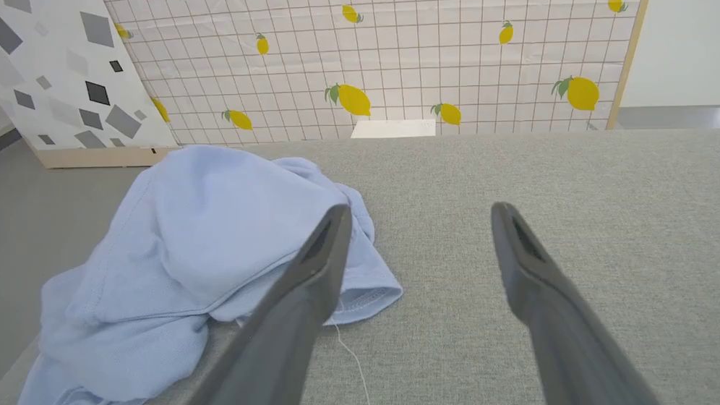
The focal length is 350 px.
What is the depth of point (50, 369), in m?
0.222
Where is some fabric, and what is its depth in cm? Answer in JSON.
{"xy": [703, 226], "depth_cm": 27.7}
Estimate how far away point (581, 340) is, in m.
0.064
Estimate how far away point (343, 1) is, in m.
0.805
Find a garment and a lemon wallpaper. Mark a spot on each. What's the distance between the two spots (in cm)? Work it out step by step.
Garment: at (221, 210), depth ≈ 25.5 cm
Lemon wallpaper: at (291, 38), depth ≈ 86.6 cm
Gap across the image ≈ 41.4 cm
Depth gap = 86.6 − 25.5 = 61.1 cm
Distance = √(gap across the image² + depth gap²) = √(41.4² + 61.1²) = 73.8 cm
